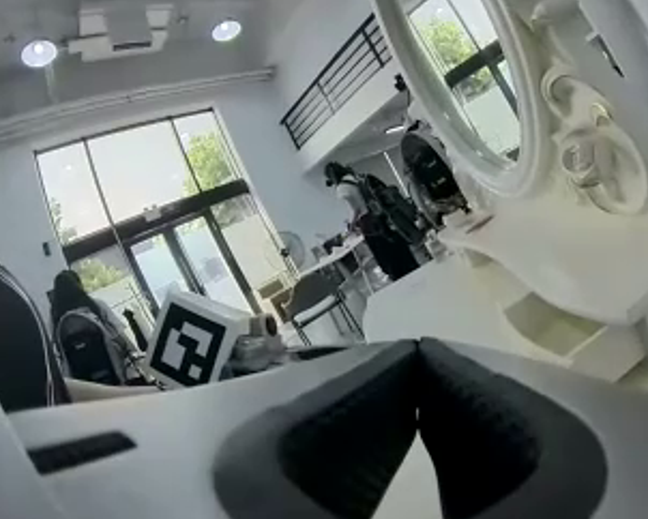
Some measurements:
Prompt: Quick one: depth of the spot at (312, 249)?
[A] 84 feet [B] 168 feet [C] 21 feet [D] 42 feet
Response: C

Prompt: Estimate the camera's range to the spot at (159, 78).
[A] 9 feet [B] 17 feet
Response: B

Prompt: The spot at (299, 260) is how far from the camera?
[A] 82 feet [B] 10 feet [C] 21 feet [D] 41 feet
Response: C

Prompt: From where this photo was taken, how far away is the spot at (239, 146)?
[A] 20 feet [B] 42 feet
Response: A

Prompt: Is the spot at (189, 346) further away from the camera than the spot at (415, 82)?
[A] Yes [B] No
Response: B

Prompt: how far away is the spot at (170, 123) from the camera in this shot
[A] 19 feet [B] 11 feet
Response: A

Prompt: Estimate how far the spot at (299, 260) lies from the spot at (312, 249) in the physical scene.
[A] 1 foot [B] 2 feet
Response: A

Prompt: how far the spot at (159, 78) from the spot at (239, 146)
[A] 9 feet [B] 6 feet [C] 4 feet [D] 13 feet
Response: B

